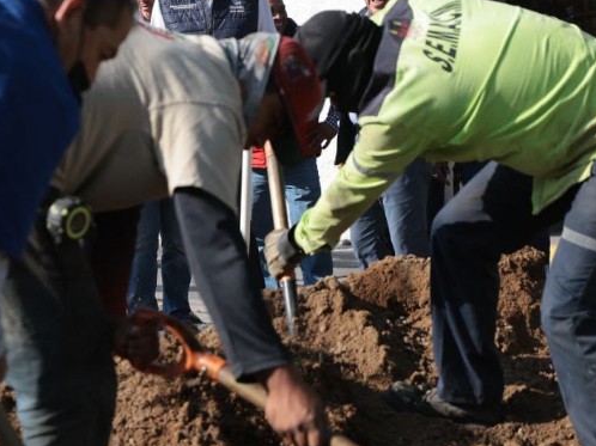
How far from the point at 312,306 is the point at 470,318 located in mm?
1250

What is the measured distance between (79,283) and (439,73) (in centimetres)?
136

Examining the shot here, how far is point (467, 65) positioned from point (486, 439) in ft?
5.63

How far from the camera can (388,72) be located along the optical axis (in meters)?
4.61

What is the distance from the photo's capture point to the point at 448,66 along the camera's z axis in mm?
4554

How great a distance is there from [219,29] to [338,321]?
7.39 ft

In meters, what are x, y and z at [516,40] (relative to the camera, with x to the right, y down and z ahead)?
(0.71, -0.60, 4.65)

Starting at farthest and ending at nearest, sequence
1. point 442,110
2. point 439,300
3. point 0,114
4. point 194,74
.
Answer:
point 439,300 > point 442,110 > point 194,74 > point 0,114

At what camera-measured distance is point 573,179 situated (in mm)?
4831

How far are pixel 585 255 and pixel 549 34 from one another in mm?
740

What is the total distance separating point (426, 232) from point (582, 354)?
349 centimetres

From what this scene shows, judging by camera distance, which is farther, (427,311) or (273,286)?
(273,286)

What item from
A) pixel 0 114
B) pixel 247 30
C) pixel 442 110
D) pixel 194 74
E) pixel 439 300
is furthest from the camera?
pixel 247 30

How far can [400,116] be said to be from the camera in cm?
452

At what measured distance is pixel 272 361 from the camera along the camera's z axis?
142 inches

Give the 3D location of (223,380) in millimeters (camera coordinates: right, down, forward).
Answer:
(-220, 465, 4165)

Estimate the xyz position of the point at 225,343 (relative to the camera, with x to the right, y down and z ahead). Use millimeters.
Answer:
(-187, 312, 3656)

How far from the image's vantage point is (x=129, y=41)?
3.95m

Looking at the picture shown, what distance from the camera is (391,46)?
464cm

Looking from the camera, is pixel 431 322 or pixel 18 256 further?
pixel 431 322

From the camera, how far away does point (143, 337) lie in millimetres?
4128

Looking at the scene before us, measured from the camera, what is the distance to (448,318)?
550 centimetres

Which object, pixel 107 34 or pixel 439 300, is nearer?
pixel 107 34
